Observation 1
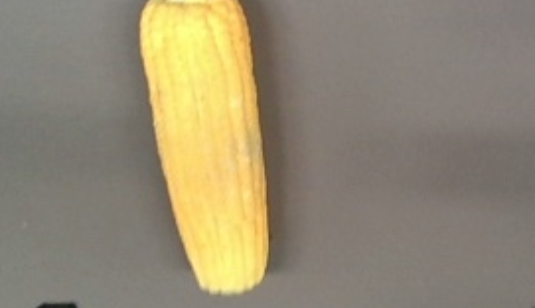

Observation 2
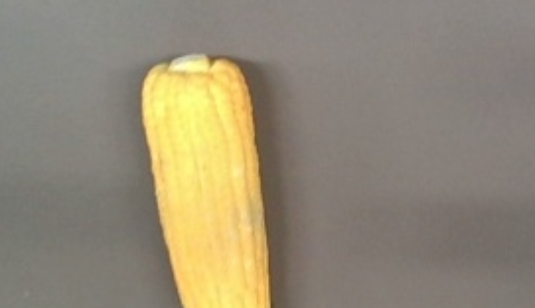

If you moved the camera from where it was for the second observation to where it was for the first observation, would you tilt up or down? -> down
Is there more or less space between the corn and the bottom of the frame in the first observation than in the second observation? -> more
